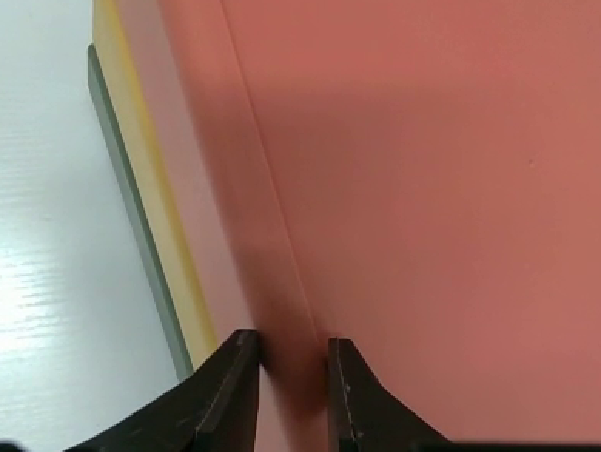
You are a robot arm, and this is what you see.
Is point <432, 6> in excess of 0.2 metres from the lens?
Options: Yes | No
No
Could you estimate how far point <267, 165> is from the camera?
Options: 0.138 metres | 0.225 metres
0.138 metres
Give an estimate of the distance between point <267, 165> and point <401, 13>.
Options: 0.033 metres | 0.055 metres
0.055 metres
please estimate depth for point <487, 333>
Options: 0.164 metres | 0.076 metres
0.164 metres
